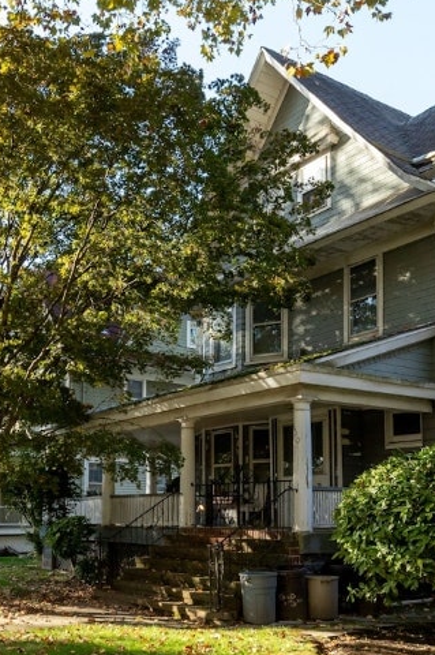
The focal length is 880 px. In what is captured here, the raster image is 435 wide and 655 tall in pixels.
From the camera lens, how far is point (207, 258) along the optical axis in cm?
1500

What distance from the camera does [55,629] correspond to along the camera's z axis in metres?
11.8

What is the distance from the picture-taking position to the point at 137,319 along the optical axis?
50.7ft

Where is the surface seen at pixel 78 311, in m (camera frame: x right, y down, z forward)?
(-2.43, -0.28, 15.47)

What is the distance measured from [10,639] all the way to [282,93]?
46.8ft

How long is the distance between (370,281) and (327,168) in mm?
2855

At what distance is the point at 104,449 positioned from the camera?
15.6m

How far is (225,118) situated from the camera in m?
15.3

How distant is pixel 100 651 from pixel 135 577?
20.7ft

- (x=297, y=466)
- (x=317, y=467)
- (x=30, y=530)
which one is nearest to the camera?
(x=297, y=466)

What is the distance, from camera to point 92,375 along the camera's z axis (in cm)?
1616

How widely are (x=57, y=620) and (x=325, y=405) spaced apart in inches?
256

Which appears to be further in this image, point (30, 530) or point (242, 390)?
point (30, 530)

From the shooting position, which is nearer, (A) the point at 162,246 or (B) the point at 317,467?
(A) the point at 162,246

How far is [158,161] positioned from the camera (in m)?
14.1

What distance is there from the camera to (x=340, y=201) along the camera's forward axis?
60.8 ft

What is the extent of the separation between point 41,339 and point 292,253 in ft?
15.9

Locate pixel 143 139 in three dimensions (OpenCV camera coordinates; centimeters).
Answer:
(-119, -303, 1402)

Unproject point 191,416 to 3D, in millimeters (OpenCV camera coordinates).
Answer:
(-513, 1778, 17828)

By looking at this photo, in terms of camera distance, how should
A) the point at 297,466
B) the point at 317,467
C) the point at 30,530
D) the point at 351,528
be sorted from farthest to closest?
the point at 30,530 > the point at 317,467 > the point at 297,466 > the point at 351,528

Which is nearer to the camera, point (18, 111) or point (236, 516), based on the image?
point (18, 111)

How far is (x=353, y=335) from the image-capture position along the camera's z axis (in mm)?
18333

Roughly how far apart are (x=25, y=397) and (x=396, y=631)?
6963 mm
